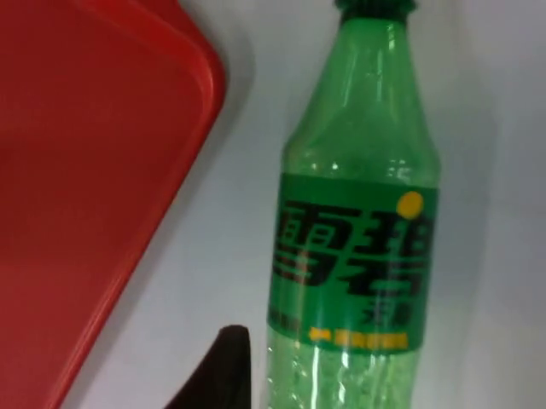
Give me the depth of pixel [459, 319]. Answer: Estimated at 22.7cm.
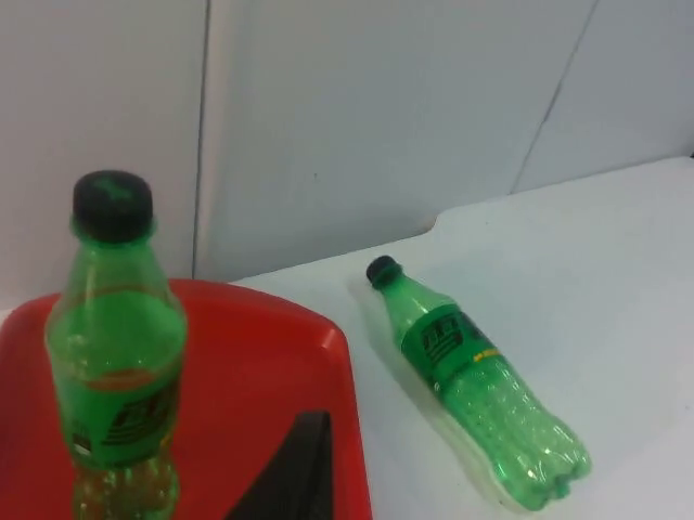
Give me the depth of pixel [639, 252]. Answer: Estimated at 75.6cm.
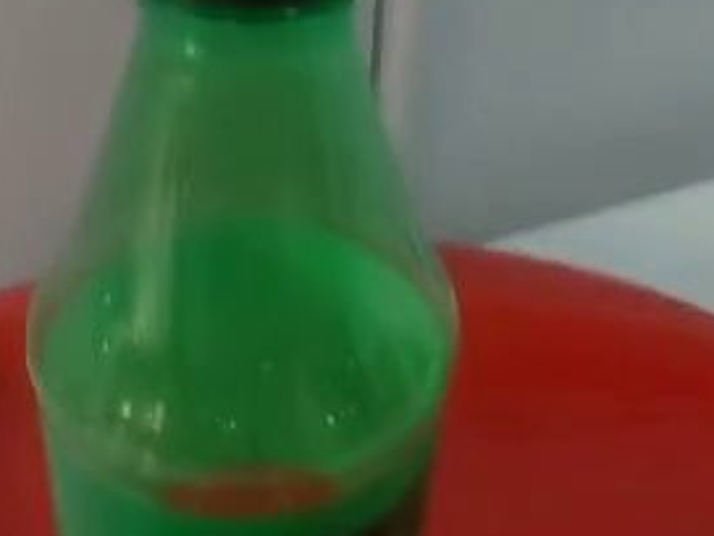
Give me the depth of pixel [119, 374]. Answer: Estimated at 21.4cm.
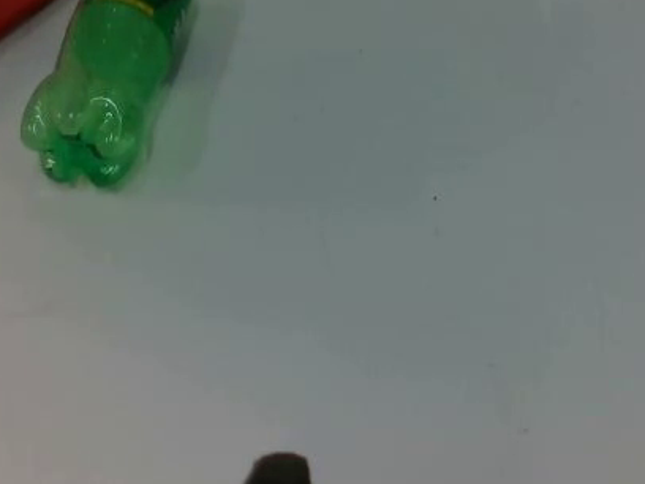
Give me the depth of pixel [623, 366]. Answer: Estimated at 44.9cm.
